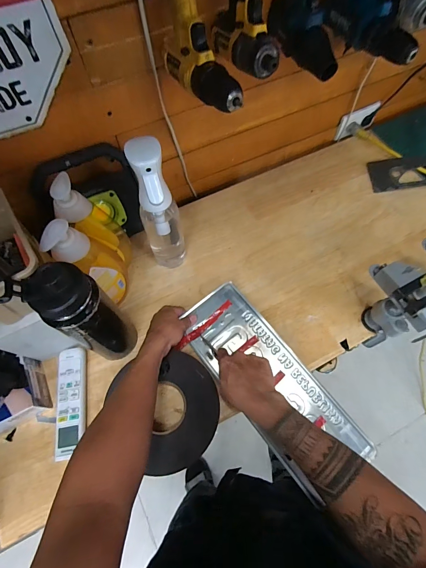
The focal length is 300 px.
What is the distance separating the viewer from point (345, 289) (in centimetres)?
61.1

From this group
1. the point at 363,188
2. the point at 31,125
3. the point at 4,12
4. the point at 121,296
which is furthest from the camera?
the point at 363,188

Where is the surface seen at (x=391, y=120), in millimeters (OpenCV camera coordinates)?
(511, -469, 853)

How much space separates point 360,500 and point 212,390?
0.842 ft

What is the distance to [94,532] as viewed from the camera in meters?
0.25

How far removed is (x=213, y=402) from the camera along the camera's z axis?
0.50 meters

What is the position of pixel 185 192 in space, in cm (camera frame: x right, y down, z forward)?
(-6.7, -22.5, 73.3)

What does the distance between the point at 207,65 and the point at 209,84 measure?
0.02 metres

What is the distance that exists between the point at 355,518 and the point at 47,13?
26.71 inches

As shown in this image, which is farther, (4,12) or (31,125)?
(31,125)

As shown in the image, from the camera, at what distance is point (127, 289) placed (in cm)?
60.5

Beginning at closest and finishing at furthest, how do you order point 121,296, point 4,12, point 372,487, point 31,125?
point 372,487, point 4,12, point 31,125, point 121,296

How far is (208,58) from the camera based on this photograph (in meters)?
0.39

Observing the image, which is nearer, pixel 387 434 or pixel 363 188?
pixel 363 188

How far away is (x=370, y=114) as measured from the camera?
81.2 centimetres

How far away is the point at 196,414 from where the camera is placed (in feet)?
1.63

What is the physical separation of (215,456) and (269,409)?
3.187 feet

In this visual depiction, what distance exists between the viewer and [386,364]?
1295 mm

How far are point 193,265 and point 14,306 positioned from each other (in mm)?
339

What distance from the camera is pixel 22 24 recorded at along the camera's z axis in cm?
36.6

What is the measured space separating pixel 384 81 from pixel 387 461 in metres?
1.29

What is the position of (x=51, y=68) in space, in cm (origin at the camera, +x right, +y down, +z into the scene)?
(-22.5, -30.1, 41.6)

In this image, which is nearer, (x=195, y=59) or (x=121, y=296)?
(x=195, y=59)
